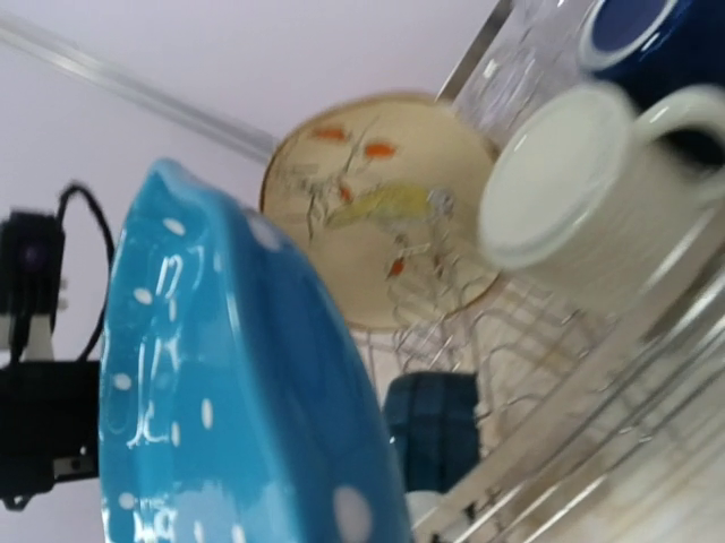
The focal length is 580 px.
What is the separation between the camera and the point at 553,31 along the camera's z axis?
0.331 meters

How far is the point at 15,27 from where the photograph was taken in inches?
30.57

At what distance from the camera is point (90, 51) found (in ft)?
2.645

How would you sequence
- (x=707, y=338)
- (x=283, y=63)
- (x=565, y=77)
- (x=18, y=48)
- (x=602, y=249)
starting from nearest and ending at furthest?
(x=602, y=249), (x=707, y=338), (x=565, y=77), (x=283, y=63), (x=18, y=48)

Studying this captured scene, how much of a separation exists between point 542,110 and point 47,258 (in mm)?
272

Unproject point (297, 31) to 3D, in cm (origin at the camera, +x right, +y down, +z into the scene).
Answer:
(-6.8, -27.6, 63.0)

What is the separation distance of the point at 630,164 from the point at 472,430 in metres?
0.145

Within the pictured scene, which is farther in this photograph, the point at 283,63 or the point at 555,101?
the point at 283,63

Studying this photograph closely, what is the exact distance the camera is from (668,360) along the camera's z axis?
29.1 cm

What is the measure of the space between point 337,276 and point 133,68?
1.873 ft

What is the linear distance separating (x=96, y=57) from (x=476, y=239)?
688mm

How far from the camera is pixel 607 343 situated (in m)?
0.197

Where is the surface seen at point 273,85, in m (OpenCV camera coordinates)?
(-0.112, -0.252, 0.756)

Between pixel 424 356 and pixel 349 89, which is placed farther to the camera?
pixel 349 89

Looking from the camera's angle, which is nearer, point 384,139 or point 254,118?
point 384,139

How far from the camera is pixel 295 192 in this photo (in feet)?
1.473

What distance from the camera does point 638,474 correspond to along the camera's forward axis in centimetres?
27.8

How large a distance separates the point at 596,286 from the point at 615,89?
0.092 m

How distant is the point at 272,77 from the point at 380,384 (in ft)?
1.383

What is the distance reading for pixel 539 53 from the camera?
33.1 centimetres

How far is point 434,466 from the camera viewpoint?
0.887ft

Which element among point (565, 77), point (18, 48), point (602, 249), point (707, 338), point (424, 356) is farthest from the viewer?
point (18, 48)

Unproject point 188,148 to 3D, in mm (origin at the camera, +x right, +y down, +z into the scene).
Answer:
(-268, -197, 890)
